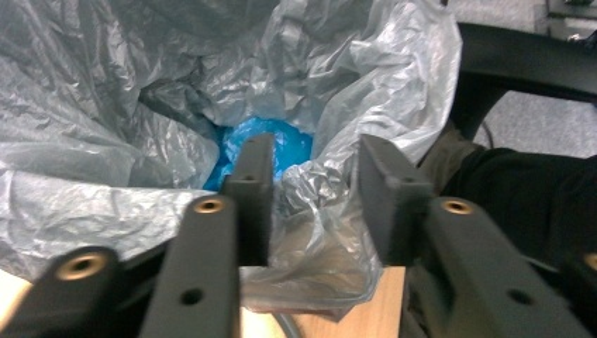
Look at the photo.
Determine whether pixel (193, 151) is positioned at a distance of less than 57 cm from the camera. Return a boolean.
True
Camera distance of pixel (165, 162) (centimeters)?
Around 26.0 cm.
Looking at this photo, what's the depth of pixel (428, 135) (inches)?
Around 4.9 in.
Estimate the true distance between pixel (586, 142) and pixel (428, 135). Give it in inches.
Around 50.7 in.
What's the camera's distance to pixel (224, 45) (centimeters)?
Around 28.4 cm.
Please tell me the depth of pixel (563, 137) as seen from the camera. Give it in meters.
Around 1.032 m.
